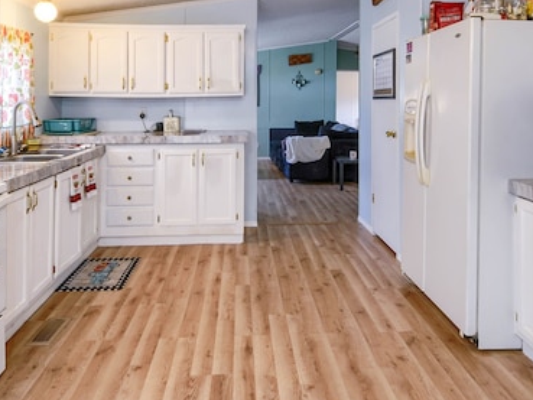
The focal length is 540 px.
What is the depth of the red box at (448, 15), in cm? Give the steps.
Edge pixels: (428, 15), (464, 15)
True size ≈ 22.6 cm
Apparent size = 464 − 428 = 36 px
Depth = focal length × true size ÷ apparent size = 540 × 22.6 ÷ 36 = 339.0 cm
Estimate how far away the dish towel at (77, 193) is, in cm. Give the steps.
Edge pixels: (76, 171), (76, 210)
True size ≈ 27.1 cm
Apparent size = 210 − 171 = 39 px
Depth = focal length × true size ÷ apparent size = 540 × 27.1 ÷ 39 = 375.2 cm
